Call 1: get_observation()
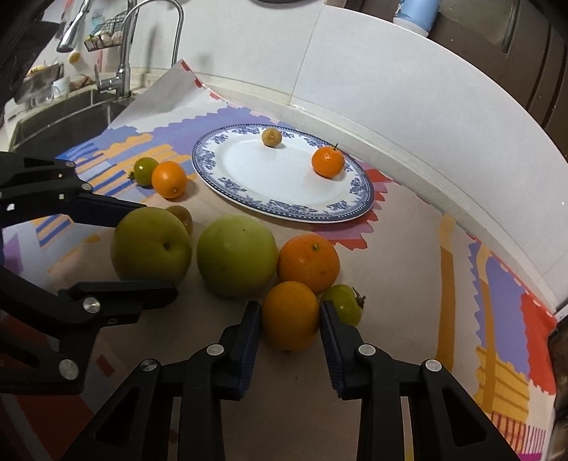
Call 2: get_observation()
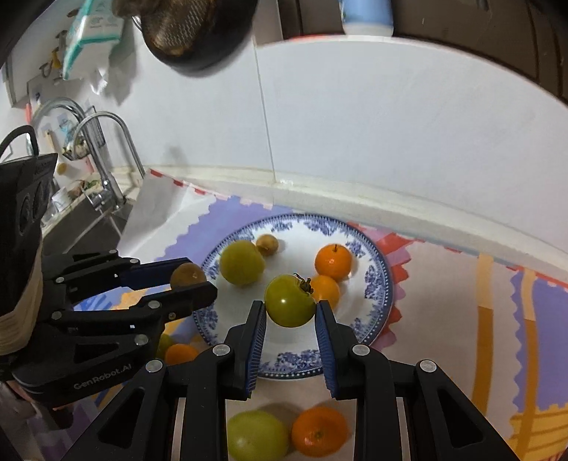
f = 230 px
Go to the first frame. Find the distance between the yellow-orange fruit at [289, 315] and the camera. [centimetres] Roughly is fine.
10 centimeters
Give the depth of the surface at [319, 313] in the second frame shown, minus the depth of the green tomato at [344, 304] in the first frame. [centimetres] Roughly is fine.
-2 centimeters
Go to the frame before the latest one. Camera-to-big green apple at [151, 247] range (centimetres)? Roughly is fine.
10 centimeters
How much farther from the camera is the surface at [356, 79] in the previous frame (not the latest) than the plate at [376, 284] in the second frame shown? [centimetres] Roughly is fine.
6 centimeters
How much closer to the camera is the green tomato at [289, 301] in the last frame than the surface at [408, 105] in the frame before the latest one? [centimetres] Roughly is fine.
15 centimeters
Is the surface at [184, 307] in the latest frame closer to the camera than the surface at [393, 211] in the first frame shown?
yes
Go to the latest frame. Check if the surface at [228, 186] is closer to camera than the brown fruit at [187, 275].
no
